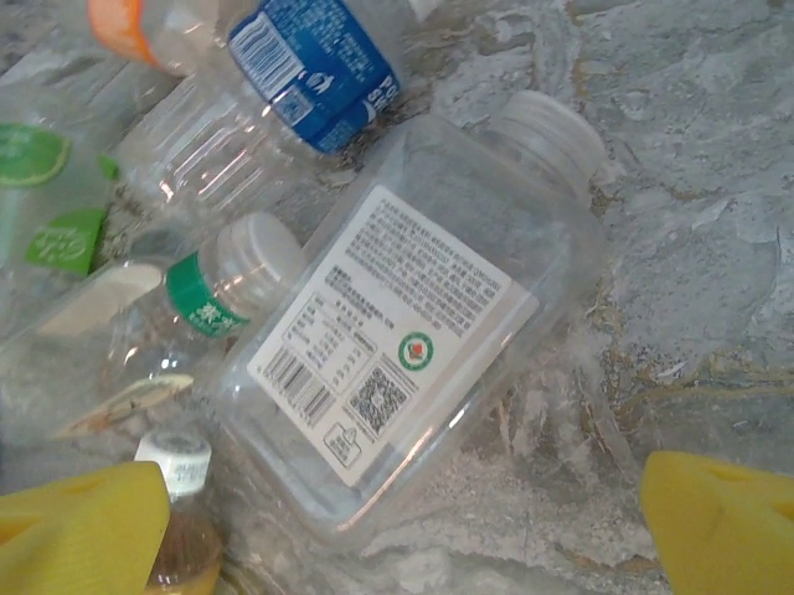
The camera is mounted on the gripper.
- three-part end effector move to the amber bottle at (181, 527): 9.8 centimetres left / 11.2 centimetres down / 8.1 centimetres forward
- side shift to align with the green-banded at (212, 304): 7.8 centimetres left
- the green-banded at (212, 304) depth from viewpoint: 20.0 centimetres
- TCP approach distance the blue-labelled at (309, 63): 13.5 centimetres
